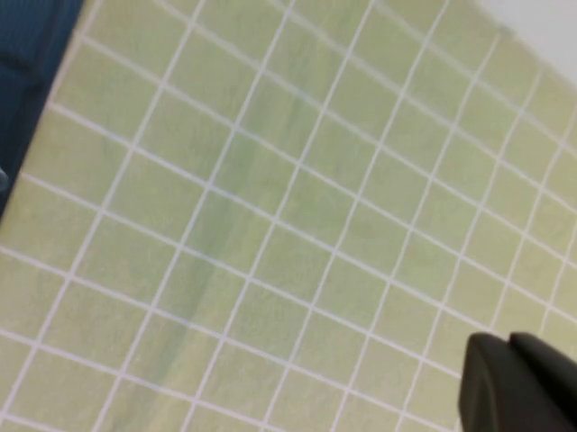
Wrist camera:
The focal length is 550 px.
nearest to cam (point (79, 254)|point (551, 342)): point (79, 254)
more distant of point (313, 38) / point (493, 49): point (493, 49)
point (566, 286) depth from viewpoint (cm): 44
